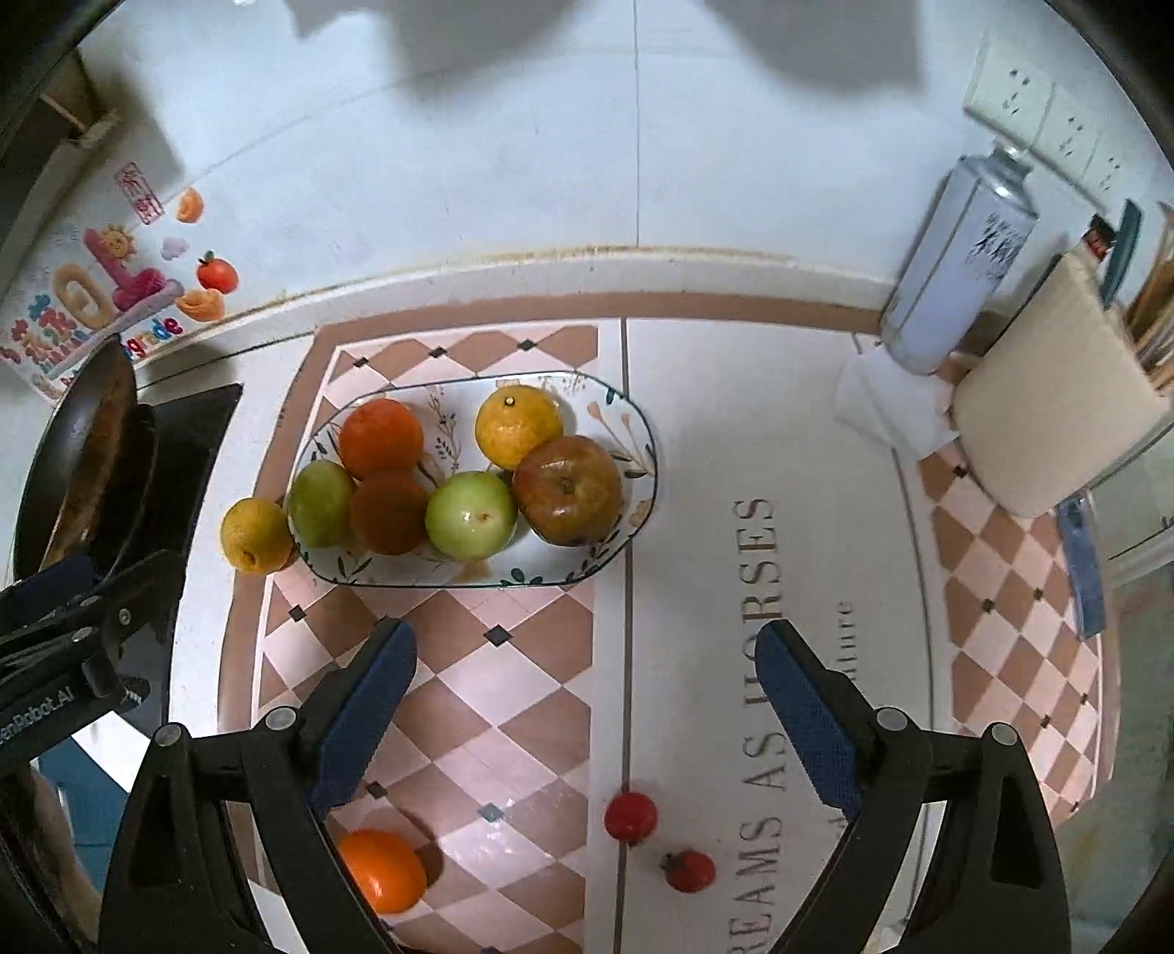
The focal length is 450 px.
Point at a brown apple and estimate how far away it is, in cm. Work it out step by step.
Position in the image: (566, 490)
Endpoints: (543, 443), (597, 541)
Size in pixels = √((597 - 543)² + (541 - 443)²) = 112 px
Actual size ≈ 6.4 cm
Distance = focal length · actual size / size in pixels = 450 · 6.4 / 112 = 25.7 cm
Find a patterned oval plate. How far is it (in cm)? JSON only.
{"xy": [630, 528], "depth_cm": 27.4}
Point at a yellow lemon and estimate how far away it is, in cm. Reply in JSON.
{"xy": [256, 534], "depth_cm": 26.5}
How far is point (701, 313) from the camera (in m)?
0.379
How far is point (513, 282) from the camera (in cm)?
38.3
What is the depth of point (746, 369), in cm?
35.1
